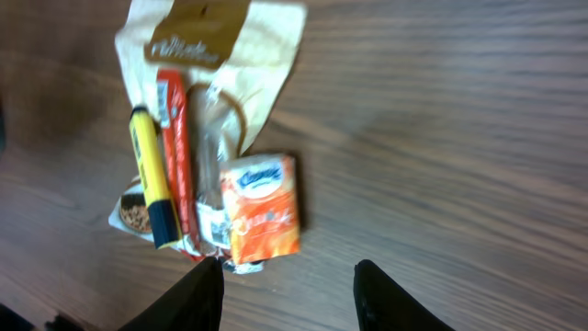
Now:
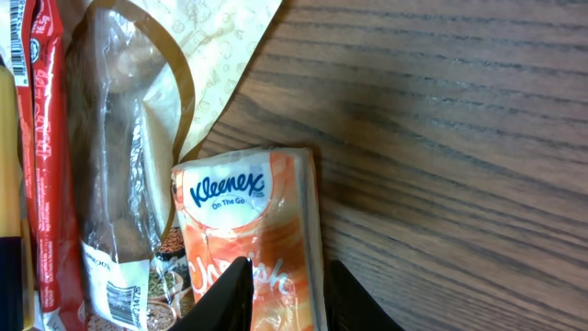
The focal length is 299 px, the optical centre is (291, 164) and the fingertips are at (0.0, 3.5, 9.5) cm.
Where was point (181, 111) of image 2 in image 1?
[240, 131]
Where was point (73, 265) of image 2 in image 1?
[192, 213]
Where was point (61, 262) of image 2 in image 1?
[189, 211]
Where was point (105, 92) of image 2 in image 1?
[204, 127]
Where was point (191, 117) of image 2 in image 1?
[245, 134]
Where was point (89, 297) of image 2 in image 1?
[199, 230]
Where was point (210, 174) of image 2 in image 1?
[248, 170]
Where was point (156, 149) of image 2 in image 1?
[229, 152]
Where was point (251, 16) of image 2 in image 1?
[272, 81]
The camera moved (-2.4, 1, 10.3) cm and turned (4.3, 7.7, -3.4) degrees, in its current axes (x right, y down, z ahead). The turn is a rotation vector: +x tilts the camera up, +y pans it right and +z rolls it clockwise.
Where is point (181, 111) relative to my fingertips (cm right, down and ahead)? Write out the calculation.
Same point in image 1: (240, 131)
Lens distortion: small
With the camera's turn undone = (240, 131) rotated by (-4.3, -7.7, 3.4) degrees = (199, 149)
Parallax in y = 149 - 111 = 38 px
Pixels from centre = 149 - 164 = -15 px
Depth = (focal length * move down - pixels from centre * move ahead) / parallax = (299 * 1 - (-15) * 10.3) / 38 = (299 - (-154.5)) / 38 = 453.5 / 38 = 11.9 cm
Right of the camera = (x - centre x) * depth / focal length = (181 - 291) * 11.9 / 299 = -4.4 cm
Down from the camera = (y - centre y) * depth / focal length = (111 - 164) * 11.9 / 299 = -2.1 cm
Offset = (right, down, depth) - fingertips = (-4.4, -2.1, 11.9) - (0.0, 3.5, 9.5) = (-4.4, -5.6, 2.4) cm
Between the fingers? no
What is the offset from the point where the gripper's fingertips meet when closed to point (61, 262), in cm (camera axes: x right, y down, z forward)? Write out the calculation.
Same point in image 1: (189, 211)
Lens distortion: small
With the camera's turn undone = (189, 211) rotated by (-4.3, -7.7, 3.4) degrees = (136, 230)
Parallax in x = 136 - 61 = 75 px
Pixels from centre = 136 - 291 = -155 px
Depth = (focal length * move right - pixels from centre * move ahead) / parallax = (299 * (-2.4) - (-155) * 10.3) / 75 = (-717.6 - (-1596.5)) / 75 = 878.9 / 75 = 11.7 cm
Right of the camera = (x - centre x) * depth / focal length = (61 - 291) * 11.7 / 299 = -9.0 cm
Down from the camera = (y - centre y) * depth / focal length = (262 - 164) * 11.7 / 299 = 3.8 cm
Offset = (right, down, depth) - fingertips = (-9.0, 3.8, 11.7) - (0.0, 3.5, 9.5) = (-9.0, 0.3, 2.2) cm
Between the fingers? no
